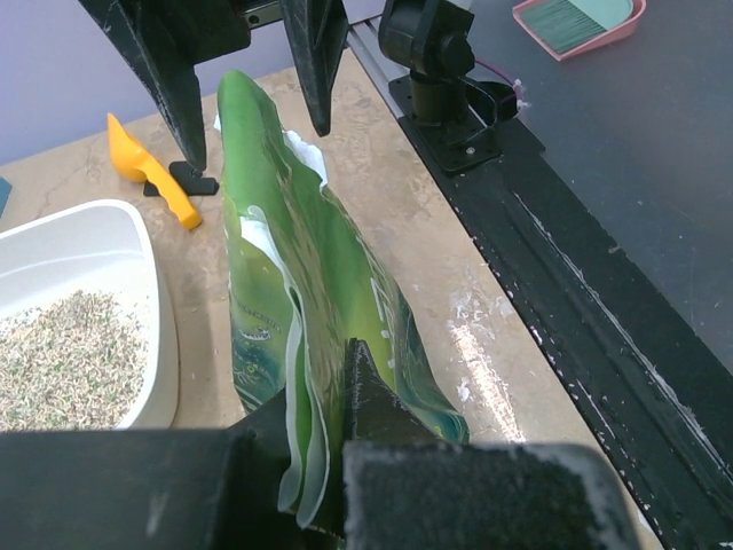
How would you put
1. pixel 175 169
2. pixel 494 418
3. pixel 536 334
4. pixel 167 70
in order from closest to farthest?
1. pixel 167 70
2. pixel 494 418
3. pixel 536 334
4. pixel 175 169

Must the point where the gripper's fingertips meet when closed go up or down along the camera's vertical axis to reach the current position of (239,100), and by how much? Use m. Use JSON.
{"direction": "up", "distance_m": 0.073}

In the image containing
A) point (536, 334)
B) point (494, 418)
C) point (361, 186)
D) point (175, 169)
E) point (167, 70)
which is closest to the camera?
point (167, 70)

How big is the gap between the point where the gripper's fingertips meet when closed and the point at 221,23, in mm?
209

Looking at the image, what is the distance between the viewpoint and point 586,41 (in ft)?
1.858

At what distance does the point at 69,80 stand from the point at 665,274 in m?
0.792

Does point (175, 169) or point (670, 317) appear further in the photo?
point (175, 169)

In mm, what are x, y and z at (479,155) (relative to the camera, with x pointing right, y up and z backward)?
(117, 137, -493)

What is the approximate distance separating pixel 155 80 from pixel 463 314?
11.43 inches

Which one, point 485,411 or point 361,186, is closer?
point 485,411

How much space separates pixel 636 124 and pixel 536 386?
1.076ft

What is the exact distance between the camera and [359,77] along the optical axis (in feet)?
2.111

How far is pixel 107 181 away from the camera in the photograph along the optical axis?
0.597m

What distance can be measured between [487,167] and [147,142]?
1.567ft

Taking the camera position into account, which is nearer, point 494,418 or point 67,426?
point 494,418

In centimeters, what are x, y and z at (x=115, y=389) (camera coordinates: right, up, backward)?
(-23.7, -10.1, -40.4)

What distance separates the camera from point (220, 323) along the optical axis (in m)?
0.434

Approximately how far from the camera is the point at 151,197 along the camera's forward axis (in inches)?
22.10

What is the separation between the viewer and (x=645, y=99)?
0.504 metres

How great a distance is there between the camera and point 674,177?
43.5 centimetres

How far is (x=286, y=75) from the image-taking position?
679 mm

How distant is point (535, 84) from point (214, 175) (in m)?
0.420

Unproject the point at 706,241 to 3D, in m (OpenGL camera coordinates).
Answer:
(0.293, 0.033, -0.390)

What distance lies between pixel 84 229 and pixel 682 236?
58.0 cm

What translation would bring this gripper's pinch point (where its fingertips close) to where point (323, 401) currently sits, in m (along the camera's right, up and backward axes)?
(-0.002, -0.001, 0.055)

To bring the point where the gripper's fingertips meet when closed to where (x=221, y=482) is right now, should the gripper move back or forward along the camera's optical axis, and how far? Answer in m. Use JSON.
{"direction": "back", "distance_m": 0.109}

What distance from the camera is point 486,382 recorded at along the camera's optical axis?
36.0 cm
